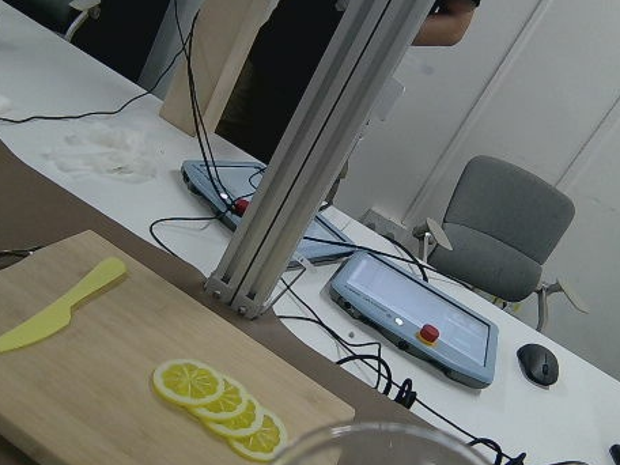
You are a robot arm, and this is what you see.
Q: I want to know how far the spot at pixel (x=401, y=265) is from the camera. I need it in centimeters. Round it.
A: 122 centimeters
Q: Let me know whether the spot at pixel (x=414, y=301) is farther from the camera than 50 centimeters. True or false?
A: true
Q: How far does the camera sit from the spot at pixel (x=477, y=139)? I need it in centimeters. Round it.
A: 242 centimeters
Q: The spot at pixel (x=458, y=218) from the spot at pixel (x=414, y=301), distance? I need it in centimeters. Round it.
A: 108 centimeters
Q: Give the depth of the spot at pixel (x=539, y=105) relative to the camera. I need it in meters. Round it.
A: 2.32 meters
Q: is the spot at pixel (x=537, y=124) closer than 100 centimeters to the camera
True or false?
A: false
